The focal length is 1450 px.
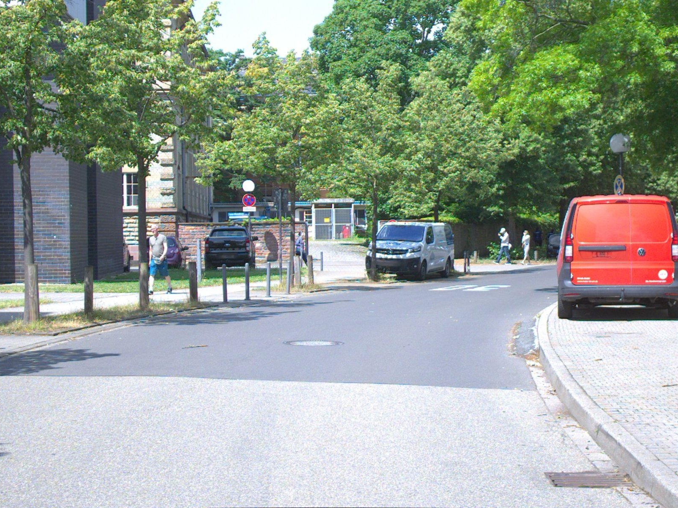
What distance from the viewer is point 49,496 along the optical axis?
27.0ft

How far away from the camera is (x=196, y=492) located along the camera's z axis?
8.35m

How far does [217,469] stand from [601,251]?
483 inches

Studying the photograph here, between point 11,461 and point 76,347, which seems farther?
point 76,347

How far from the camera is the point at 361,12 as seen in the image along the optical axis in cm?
7950

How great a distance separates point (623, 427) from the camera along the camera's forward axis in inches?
398

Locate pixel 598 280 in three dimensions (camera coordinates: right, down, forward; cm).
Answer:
(366, 38, 2055)

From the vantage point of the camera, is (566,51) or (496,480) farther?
(566,51)

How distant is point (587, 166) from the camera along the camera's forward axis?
75380 mm

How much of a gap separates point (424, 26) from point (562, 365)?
6416cm

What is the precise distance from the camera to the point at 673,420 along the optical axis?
10.4m

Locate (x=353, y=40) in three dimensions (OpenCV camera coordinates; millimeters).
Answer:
(780, -11680, 79973)

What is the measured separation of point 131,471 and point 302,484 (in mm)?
1130

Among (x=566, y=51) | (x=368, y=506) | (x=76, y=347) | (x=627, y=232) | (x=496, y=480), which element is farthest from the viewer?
(x=566, y=51)

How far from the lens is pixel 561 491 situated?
8484 mm

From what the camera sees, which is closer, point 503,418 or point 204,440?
point 204,440

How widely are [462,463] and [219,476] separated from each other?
166cm

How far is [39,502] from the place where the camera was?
813 centimetres

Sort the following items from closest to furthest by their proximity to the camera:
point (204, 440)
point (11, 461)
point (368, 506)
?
1. point (368, 506)
2. point (11, 461)
3. point (204, 440)

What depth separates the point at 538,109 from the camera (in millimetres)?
31088

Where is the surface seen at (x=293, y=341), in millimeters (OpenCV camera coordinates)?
(-576, 1115, 18598)

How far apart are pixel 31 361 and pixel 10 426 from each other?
5475 mm

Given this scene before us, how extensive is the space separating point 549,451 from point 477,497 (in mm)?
1850
